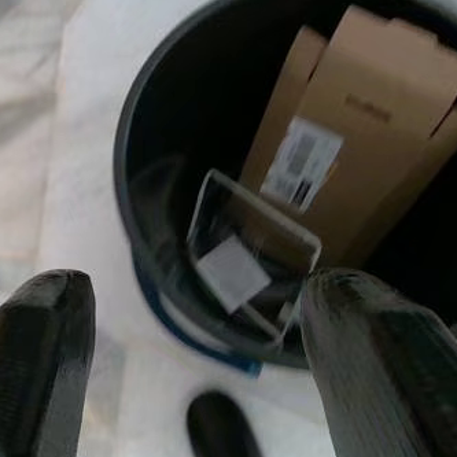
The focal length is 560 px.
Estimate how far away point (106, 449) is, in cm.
63.9
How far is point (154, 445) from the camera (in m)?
0.634
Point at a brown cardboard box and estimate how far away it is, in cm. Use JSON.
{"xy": [362, 124], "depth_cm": 46.6}
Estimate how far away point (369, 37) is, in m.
0.425
